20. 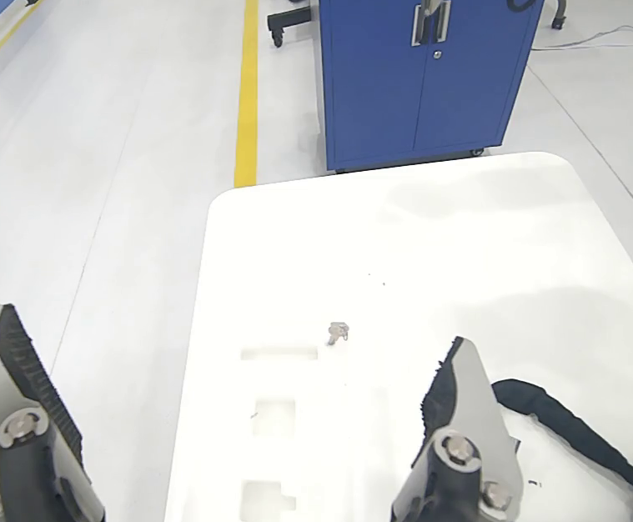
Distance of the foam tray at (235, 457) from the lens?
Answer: around 39.4 cm
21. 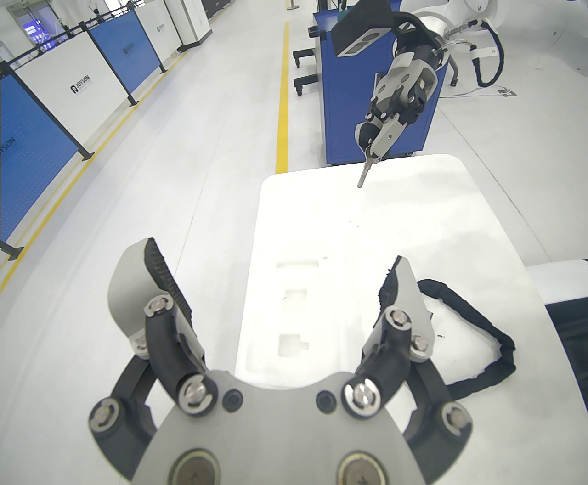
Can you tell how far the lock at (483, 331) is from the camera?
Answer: around 37.1 cm
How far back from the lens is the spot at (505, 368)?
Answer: around 31.7 cm
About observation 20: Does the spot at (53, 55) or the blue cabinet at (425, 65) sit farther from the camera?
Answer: the spot at (53, 55)
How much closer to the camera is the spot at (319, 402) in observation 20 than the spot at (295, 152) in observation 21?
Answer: 131.9 cm
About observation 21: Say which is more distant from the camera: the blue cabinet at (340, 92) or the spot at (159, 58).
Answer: the spot at (159, 58)
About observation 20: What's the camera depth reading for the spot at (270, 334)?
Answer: around 50.4 cm
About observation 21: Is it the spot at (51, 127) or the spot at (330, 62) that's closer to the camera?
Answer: the spot at (330, 62)
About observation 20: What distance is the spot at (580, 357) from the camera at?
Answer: around 49.3 cm
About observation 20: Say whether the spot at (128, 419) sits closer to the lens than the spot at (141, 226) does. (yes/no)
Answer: yes
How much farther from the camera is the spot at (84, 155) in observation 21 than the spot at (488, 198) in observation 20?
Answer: 188.7 cm
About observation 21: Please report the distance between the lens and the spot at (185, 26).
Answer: around 429.8 cm
